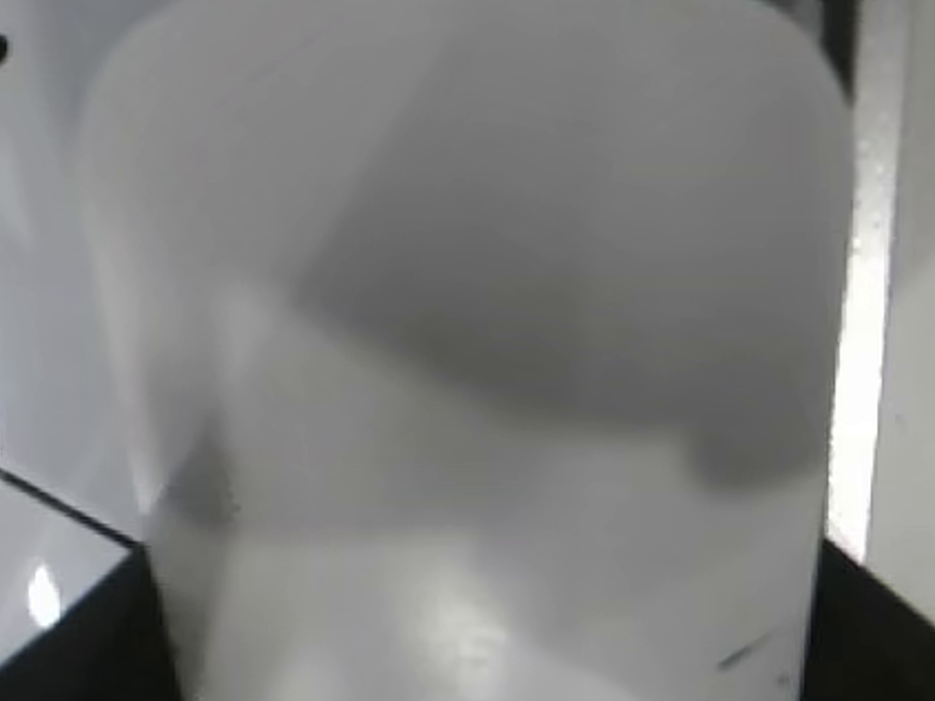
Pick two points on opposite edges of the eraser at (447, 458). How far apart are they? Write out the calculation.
Actual span ≈ 5.7 cm
Edge pixels: (149, 458), (825, 458)
Span in the image = 825 − 149 = 676 px
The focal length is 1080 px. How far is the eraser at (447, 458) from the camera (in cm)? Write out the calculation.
Depth = focal length × actual span ÷ span in the image = 1080 × 5.7 ÷ 676 = 9.1 cm
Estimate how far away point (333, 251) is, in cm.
8.4
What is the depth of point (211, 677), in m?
0.103
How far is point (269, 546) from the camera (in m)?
0.096
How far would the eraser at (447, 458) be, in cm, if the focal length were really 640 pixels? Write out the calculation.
Depth = focal length × actual span ÷ span in the image = 640 × 5.7 ÷ 676 = 5.4 cm
